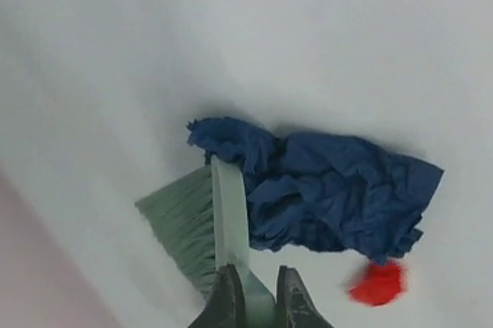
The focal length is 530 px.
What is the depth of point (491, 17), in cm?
19.2
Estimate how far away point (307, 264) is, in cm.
27.7
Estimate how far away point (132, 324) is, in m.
0.338
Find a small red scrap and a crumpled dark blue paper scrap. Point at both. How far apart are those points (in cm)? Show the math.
Small red scrap: pixel (378, 282), depth ≈ 26.8 cm
Crumpled dark blue paper scrap: pixel (327, 195), depth ≈ 23.7 cm
Gap across the image ≈ 5.3 cm
Depth gap = 26.8 − 23.7 = 3.1 cm
Straight-line distance = √(gap across the image² + depth gap²) = √(5.3² + 3.1²) = 6.1 cm
